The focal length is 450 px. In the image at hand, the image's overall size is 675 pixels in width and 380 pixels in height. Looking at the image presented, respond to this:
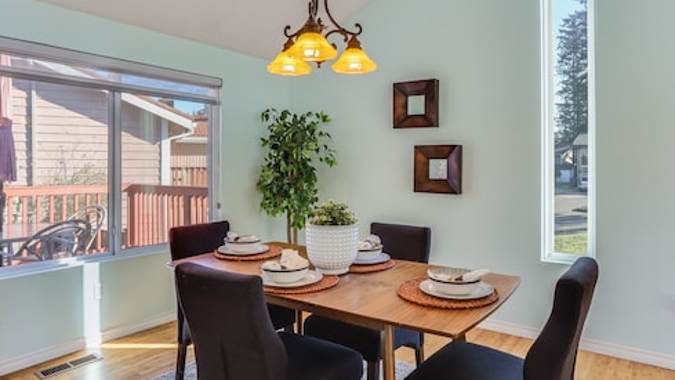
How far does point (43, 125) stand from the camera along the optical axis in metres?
3.00

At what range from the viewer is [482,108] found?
3332 mm

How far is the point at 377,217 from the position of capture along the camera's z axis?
396 centimetres

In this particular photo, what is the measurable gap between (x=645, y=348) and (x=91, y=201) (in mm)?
3793

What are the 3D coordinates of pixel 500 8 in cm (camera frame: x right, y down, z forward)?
(120, -133, 320)

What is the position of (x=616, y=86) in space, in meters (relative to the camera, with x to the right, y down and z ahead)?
(1.80, -0.67, 2.78)

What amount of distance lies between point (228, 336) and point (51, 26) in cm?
245

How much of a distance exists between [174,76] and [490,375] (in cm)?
306

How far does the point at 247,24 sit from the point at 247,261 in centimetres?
221

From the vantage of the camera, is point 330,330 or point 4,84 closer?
point 330,330

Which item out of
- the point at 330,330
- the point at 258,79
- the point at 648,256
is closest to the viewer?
the point at 330,330

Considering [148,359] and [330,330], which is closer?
[330,330]

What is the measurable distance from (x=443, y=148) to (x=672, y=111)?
1.49 m

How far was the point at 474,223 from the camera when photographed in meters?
3.43

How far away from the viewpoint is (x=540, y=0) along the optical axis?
3.04m

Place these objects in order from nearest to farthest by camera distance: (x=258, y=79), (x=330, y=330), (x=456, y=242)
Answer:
(x=330, y=330) → (x=456, y=242) → (x=258, y=79)

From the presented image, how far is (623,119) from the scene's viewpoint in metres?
2.76

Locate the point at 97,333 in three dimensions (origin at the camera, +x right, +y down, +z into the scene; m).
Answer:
(-1.63, 0.97, 3.21)

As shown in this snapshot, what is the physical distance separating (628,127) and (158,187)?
3412mm

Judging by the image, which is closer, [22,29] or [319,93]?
[22,29]

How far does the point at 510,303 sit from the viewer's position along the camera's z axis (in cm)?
330

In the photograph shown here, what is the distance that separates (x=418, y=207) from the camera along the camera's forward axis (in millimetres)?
3713

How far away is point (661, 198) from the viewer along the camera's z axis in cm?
266
